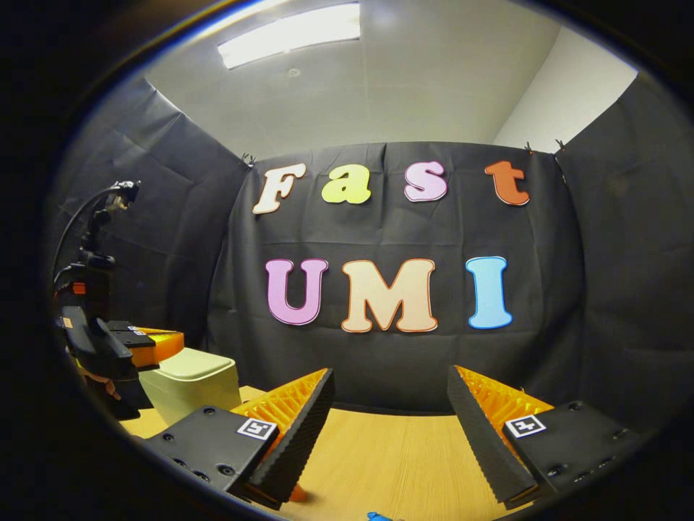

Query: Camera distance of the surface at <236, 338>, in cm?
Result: 102.6 centimeters
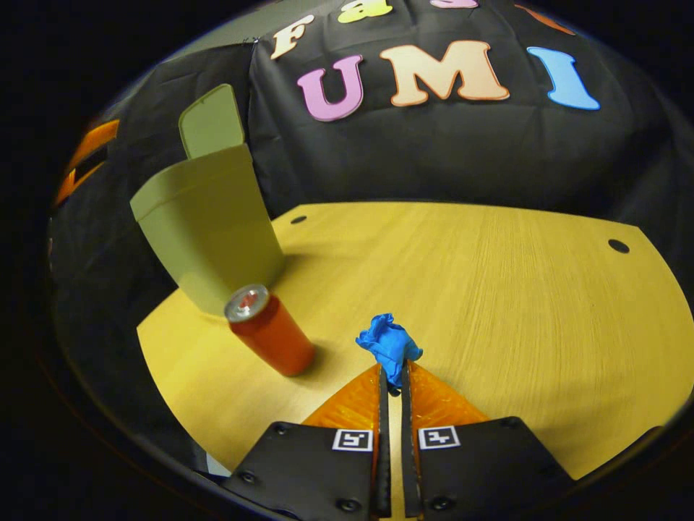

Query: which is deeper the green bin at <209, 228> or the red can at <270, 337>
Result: the green bin
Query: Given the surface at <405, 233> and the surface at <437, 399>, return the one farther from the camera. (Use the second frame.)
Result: the surface at <405, 233>
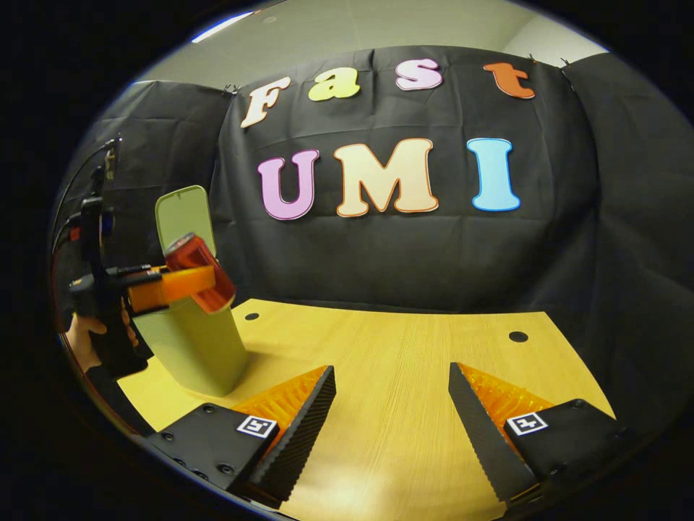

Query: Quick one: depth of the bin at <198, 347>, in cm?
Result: 32.5 centimeters
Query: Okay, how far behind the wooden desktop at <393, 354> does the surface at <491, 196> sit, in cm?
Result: 17.0 centimeters
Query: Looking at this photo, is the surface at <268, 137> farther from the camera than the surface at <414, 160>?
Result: yes
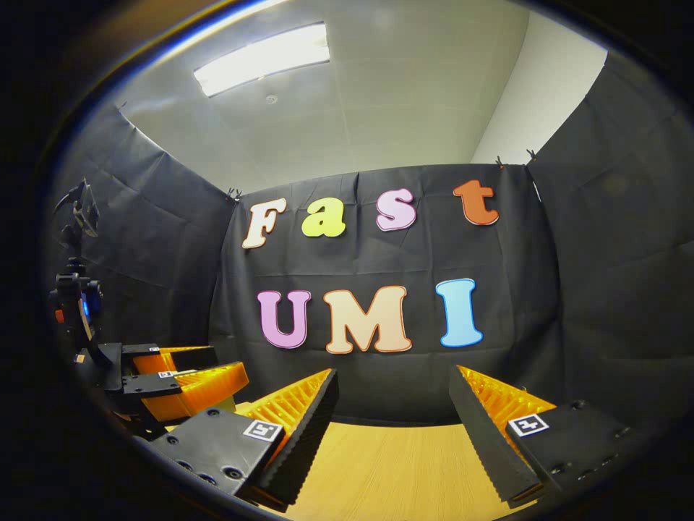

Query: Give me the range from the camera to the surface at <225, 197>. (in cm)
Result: 155.1 centimeters
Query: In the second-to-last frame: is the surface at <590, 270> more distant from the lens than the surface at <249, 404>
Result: yes
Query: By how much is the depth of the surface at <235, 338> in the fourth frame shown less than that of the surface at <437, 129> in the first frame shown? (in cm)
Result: 111.0 centimeters
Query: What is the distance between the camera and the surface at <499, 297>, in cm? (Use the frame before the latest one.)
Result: 70.6 centimeters
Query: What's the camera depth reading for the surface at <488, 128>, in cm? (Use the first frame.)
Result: 200.9 centimeters
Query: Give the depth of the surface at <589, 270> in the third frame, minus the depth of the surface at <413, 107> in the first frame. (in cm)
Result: -146.0 centimeters
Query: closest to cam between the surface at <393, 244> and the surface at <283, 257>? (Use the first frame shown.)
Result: the surface at <393, 244>
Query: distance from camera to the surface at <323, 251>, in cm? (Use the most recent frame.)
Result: 116.0 centimeters
